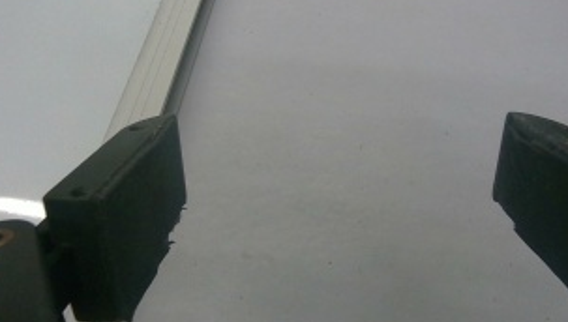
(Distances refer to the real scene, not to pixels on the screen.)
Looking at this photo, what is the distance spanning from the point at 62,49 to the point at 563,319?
203 millimetres

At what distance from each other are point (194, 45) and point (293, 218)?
84 mm

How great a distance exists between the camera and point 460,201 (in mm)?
139

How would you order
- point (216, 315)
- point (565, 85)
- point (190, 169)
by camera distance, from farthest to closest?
point (565, 85) → point (190, 169) → point (216, 315)

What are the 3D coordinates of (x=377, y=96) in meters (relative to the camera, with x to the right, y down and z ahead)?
(0.038, -0.026, 0.159)

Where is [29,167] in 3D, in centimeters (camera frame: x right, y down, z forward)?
(-8.5, 0.2, 14.2)

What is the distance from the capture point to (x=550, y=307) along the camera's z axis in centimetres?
12.3

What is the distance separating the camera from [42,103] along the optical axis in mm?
154

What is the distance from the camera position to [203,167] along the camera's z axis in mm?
143

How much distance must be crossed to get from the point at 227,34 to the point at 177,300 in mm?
107

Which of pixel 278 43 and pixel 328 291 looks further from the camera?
pixel 278 43

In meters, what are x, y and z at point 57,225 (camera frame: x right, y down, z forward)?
(-0.036, 0.010, 0.068)

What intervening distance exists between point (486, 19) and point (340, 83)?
0.082 m

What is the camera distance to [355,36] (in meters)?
0.173

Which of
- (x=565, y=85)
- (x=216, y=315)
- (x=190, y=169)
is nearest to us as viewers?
(x=216, y=315)

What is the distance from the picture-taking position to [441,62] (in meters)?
0.168

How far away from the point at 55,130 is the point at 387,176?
11.9 cm

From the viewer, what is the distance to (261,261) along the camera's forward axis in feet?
0.423

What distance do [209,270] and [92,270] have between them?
0.061 meters

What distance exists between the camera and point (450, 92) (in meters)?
0.161

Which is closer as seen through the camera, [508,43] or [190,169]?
[190,169]

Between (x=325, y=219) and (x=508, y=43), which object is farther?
(x=508, y=43)

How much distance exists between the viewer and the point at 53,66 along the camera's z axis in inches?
6.38
